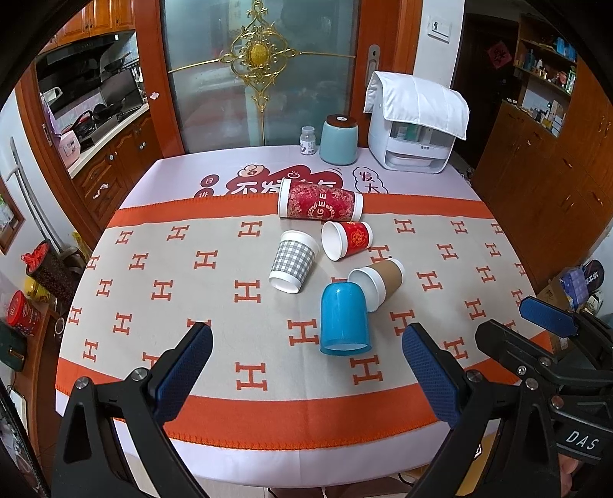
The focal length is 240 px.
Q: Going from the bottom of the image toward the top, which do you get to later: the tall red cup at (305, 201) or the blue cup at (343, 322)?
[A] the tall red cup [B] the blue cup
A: A
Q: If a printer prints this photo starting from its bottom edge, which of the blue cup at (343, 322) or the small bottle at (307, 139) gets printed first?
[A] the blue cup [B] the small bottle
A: A
